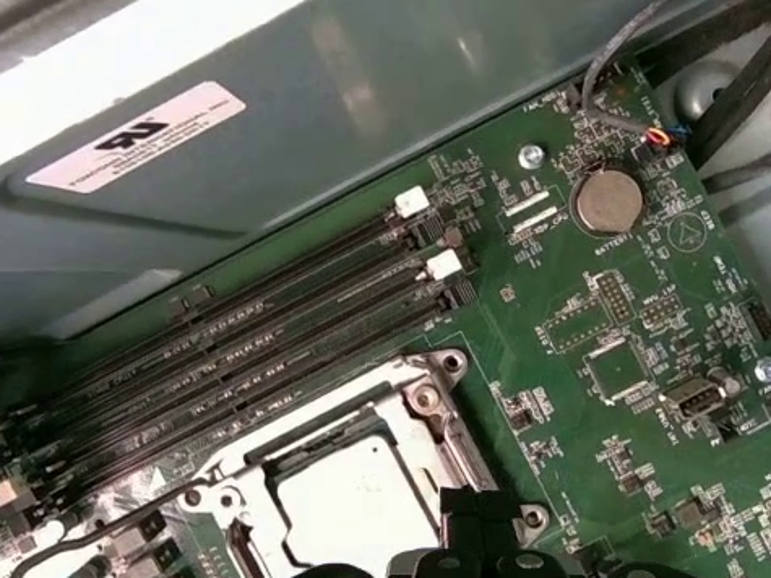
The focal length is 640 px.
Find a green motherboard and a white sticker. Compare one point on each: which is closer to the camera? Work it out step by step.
Green motherboard: pixel (625, 396), depth: about 20.4 cm
White sticker: pixel (206, 104), depth: about 9.5 cm
Comparison: 9.5 < 20.4
Closer to the camera: white sticker
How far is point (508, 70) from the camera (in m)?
0.17
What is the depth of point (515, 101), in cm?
20.0
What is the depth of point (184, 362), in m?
0.20
